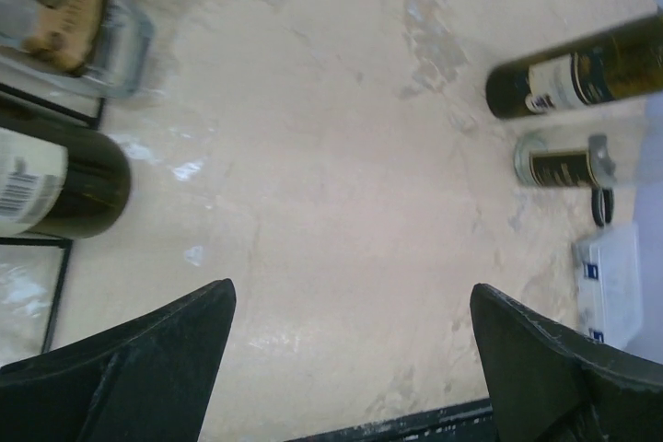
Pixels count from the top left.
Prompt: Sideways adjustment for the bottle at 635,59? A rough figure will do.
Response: 25 centimetres right.

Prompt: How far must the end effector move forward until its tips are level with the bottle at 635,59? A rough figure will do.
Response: 27 centimetres.

